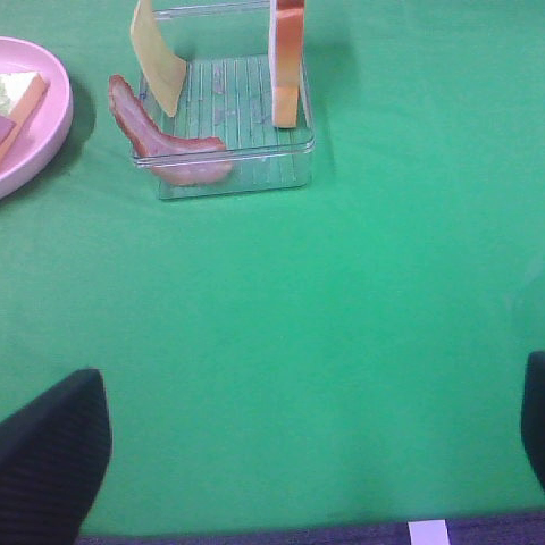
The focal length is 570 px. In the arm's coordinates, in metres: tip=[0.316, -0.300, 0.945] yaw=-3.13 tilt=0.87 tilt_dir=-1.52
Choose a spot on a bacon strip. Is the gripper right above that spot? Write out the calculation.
Bacon strip: pixel (149, 141)
Spot straight below the gripper: (314, 500)
Gap right in the picture: about -0.118 m
Gap up in the picture: about 0.243 m
Picture right, in the arm's axes = (cos(yaw), sin(yaw)) = (cos(-3.13), sin(-3.13)) = (-1.000, -0.012)
Picture up, in the arm's axes = (-sin(yaw), cos(yaw)) = (0.012, -1.000)
Move = gap right * picture right + gap up * picture up = -0.118 * (-1.000, -0.012) + 0.243 * (0.012, -1.000) = (0.121, -0.242) m
Goal = tip + move = (0.316, -0.300) + (0.121, -0.242) = (0.437, -0.542) m
Length of the move = sqrt(0.121^2 + (-0.242)^2) = 0.271 m
Lined up (within 0.02 m)? 0.271 >= 0.02, so no
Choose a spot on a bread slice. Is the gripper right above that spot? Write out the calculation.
Bread slice: pixel (290, 80)
Spot straight below the gripper: (314, 500)
Gap right in the picture: about -0.015 m
Gap up in the picture: about 0.298 m
Picture right, in the arm's axes = (cos(yaw), sin(yaw)) = (cos(-3.13), sin(-3.13)) = (-1.000, -0.012)
Picture up, in the arm's axes = (-sin(yaw), cos(yaw)) = (0.012, -1.000)
Move = gap right * picture right + gap up * picture up = -0.015 * (-1.000, -0.012) + 0.298 * (0.012, -1.000) = (0.019, -0.298) m
Goal = tip + move = (0.316, -0.300) + (0.019, -0.298) = (0.335, -0.598) m
Length of the move = sqrt(0.019^2 + (-0.298)^2) = 0.299 m
Lined up (within 0.02 m)? 0.299 >= 0.02, so no
